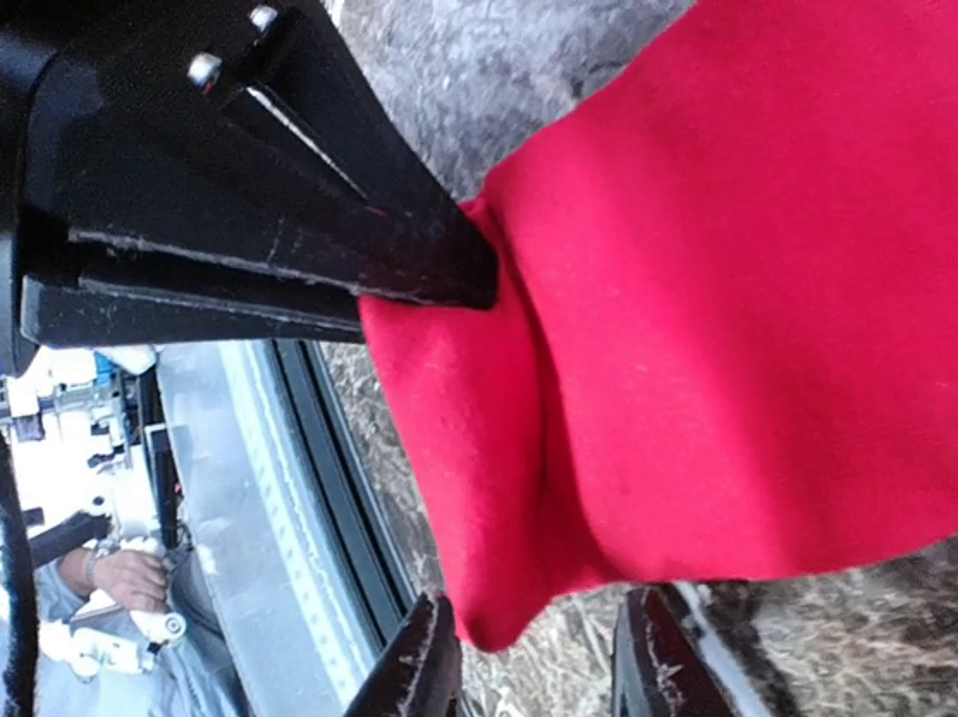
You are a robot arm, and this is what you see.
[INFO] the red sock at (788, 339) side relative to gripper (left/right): Right
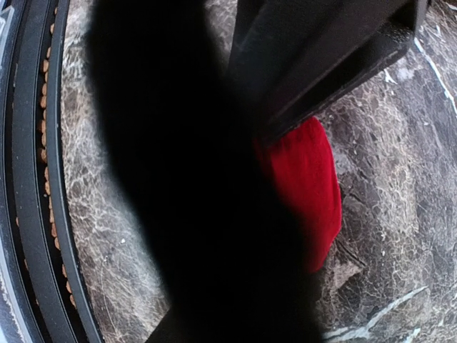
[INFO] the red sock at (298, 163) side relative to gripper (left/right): Right
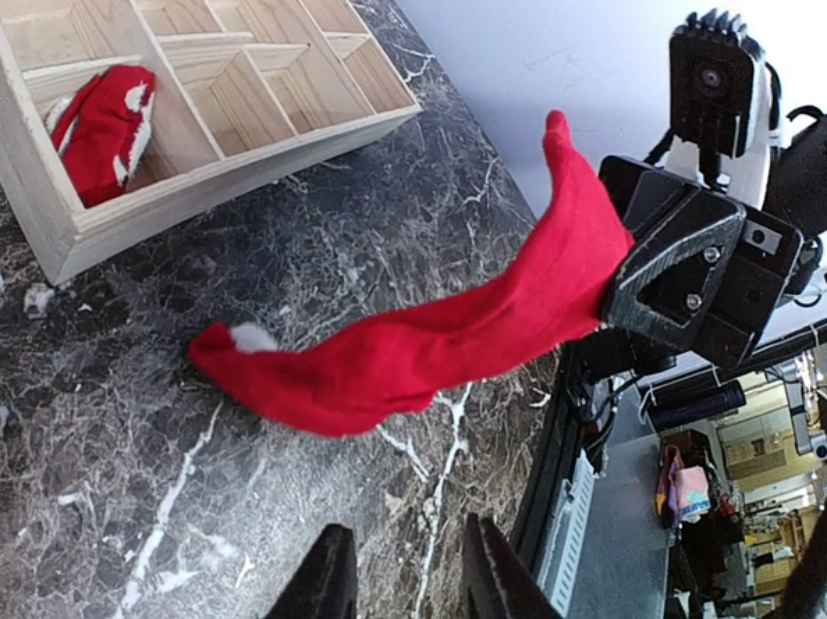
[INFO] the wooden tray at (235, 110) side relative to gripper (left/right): Left
